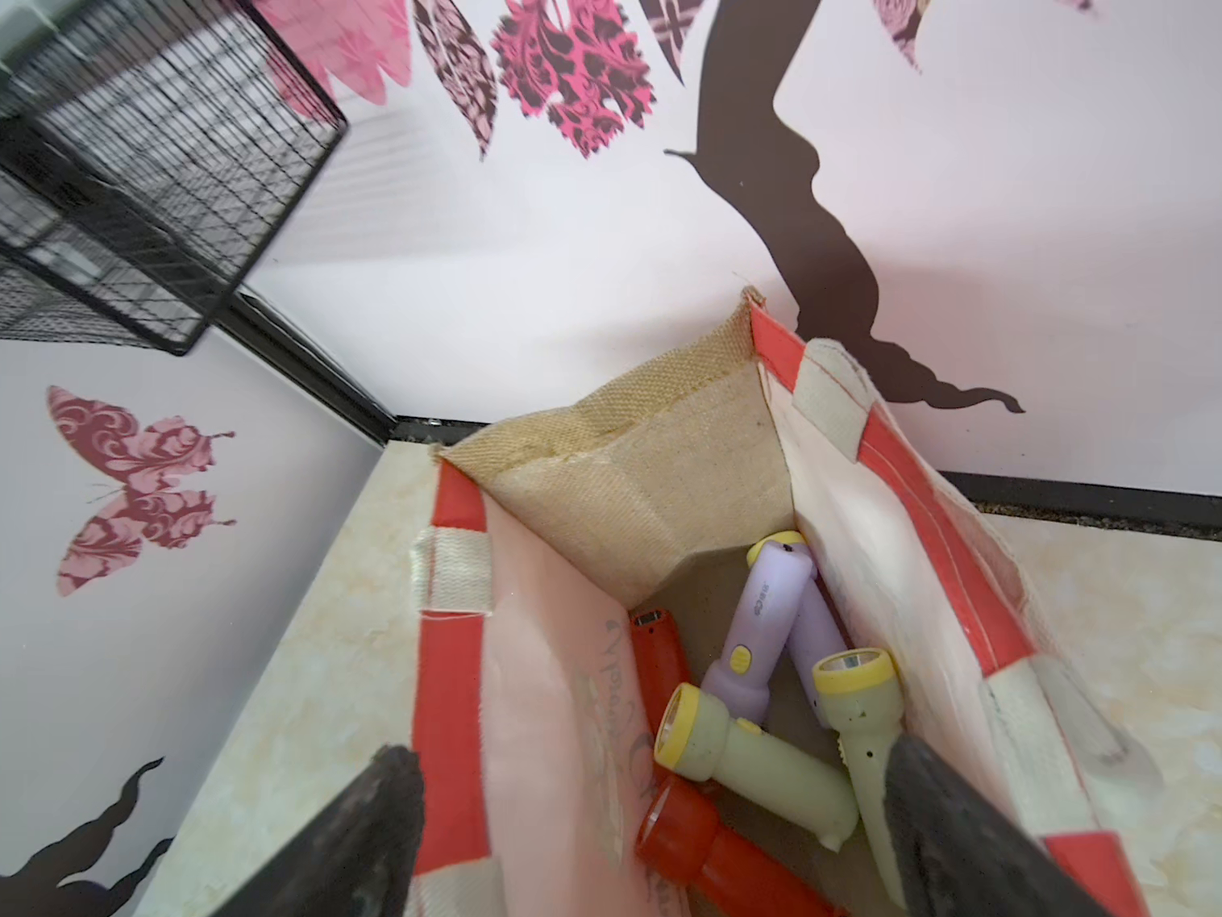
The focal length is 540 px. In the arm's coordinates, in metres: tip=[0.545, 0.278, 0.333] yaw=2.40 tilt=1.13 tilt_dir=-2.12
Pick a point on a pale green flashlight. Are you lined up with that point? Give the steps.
Pale green flashlight: at (858, 677)
Going straight down, the gripper lands at: (835, 856)
Error right in the picture ~ 0.032 m
Error up in the picture ~ 0.073 m
Picture right, in the arm's axes = (cos(yaw), sin(yaw)) = (cos(2.40), sin(2.40)) = (-0.737, 0.675)
Picture up, in the arm's axes = (-sin(yaw), cos(yaw)) = (-0.675, -0.737)
Move = error right * picture right + error up * picture up = 0.032 * (-0.737, 0.675) + 0.073 * (-0.675, -0.737) = (-0.073, -0.032) m
New position = tip + move = (0.545, 0.278) + (-0.073, -0.032) = (0.472, 0.246) m
Distance to move = sqrt((-0.073)**2 + (-0.032)**2) = 0.080 m
Lined up (within 0.02 m)? 0.080 >= 0.02, so no
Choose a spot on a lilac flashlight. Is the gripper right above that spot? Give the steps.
Lilac flashlight: at (739, 673)
Going straight down, the gripper lands at: (835, 856)
Error right in the picture ~ -0.041 m
Error up in the picture ~ 0.090 m
Picture right, in the arm's axes = (cos(yaw), sin(yaw)) = (cos(2.40), sin(2.40)) = (-0.737, 0.675)
Picture up, in the arm's axes = (-sin(yaw), cos(yaw)) = (-0.675, -0.737)
Move = error right * picture right + error up * picture up = -0.041 * (-0.737, 0.675) + 0.090 * (-0.675, -0.737) = (-0.031, -0.094) m
New position = tip + move = (0.545, 0.278) + (-0.031, -0.094) = (0.514, 0.184) m
Distance to move = sqrt((-0.031)**2 + (-0.094)**2) = 0.099 m
Lined up (within 0.02 m)? 0.099 >= 0.02, so no
